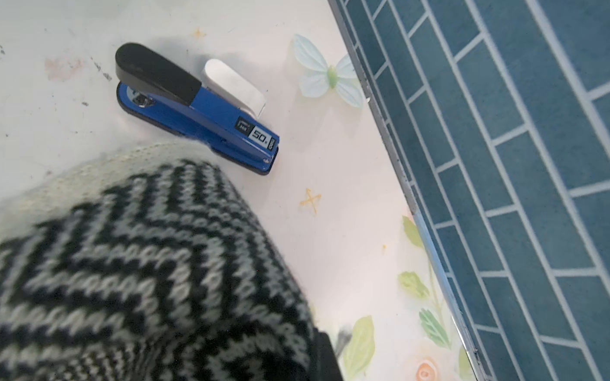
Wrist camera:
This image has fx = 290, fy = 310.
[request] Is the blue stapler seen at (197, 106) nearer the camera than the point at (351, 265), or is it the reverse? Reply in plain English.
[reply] The blue stapler seen at (197, 106), by the look of it.
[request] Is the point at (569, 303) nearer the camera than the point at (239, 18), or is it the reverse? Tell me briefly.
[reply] The point at (569, 303), by the look of it.
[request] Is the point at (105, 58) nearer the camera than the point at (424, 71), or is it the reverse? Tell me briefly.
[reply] The point at (105, 58), by the look of it.
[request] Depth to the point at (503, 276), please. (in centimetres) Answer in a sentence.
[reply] The point at (503, 276) sits about 32.7 centimeters away.
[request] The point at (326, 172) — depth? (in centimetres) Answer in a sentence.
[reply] I'd estimate 32.9 centimeters.
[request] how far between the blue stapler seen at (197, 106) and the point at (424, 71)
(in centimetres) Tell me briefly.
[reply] 26.6 centimeters or so.
